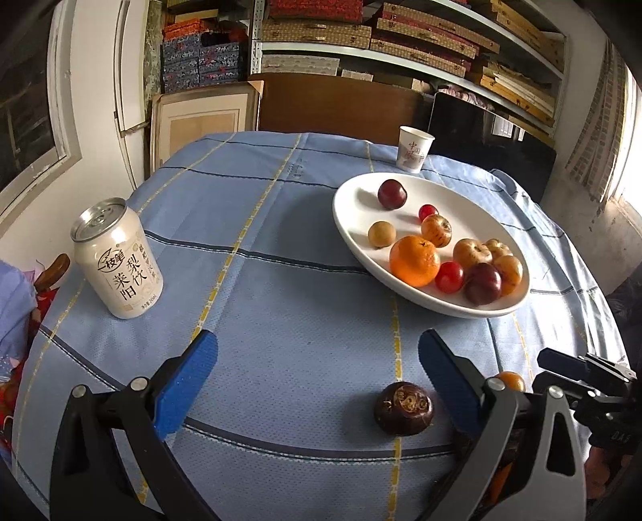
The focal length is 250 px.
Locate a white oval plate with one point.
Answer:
(353, 237)

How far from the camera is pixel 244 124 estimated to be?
1.06 metres

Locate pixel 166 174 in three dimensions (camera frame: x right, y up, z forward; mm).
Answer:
(-251, 150, 336)

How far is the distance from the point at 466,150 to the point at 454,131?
127 millimetres

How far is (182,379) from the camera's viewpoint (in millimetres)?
73

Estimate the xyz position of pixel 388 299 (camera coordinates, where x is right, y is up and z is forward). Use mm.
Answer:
(65, -32, 218)

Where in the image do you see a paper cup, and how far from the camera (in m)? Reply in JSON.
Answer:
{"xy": [415, 148], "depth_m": 0.413}

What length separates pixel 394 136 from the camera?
3.725ft

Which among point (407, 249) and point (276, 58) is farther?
point (276, 58)

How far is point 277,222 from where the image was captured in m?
0.28

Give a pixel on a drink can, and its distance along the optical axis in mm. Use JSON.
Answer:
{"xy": [117, 259], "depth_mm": 132}

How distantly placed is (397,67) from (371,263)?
1369mm

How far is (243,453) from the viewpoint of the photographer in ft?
0.38

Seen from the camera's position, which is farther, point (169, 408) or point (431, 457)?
point (431, 457)

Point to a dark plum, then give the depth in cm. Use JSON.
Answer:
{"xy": [392, 194], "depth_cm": 29.7}

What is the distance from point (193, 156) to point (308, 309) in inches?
15.51

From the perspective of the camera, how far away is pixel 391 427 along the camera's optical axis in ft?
0.41

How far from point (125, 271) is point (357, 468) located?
0.21 metres

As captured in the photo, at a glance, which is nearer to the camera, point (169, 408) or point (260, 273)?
point (169, 408)

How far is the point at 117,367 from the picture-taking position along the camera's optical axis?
0.445 ft

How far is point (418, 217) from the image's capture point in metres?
0.31

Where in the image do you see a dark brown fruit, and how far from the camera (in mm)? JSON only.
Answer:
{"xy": [403, 408], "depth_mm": 129}
